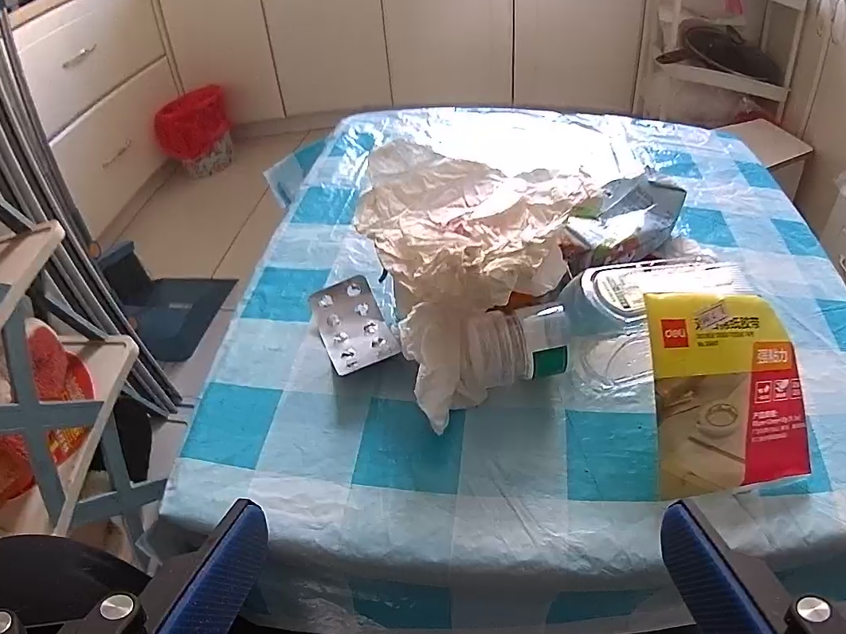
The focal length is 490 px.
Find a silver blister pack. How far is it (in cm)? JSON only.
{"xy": [354, 323], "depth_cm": 32.2}
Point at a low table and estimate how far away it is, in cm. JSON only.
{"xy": [383, 485], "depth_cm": 24.8}
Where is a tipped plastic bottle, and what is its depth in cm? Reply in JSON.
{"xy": [529, 346], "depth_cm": 25.2}
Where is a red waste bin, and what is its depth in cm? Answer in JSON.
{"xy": [193, 127], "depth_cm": 118.6}
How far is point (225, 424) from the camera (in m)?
0.271
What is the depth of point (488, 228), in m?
0.268
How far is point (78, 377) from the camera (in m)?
0.419
